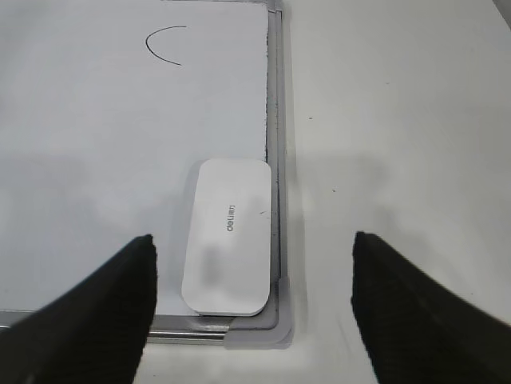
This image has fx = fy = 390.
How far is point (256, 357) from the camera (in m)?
0.28
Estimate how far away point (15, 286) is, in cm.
29.9
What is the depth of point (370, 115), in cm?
41.4
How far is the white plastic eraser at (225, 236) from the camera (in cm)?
28.5
